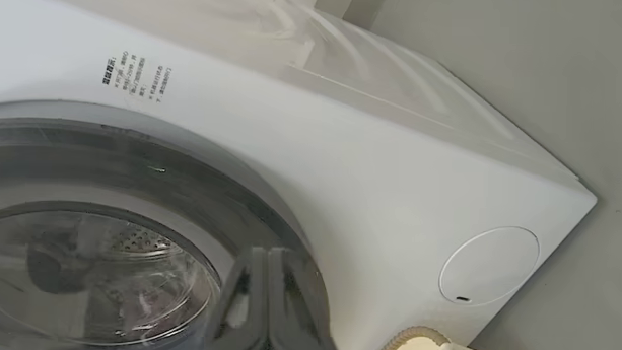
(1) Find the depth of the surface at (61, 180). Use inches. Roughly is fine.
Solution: 13
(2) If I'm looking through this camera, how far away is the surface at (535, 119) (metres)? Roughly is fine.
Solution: 0.60
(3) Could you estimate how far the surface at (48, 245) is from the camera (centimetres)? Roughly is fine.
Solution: 42
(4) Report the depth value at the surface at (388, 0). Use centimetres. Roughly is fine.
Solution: 105
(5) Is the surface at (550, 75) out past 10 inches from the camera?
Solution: yes
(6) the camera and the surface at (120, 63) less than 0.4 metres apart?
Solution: yes
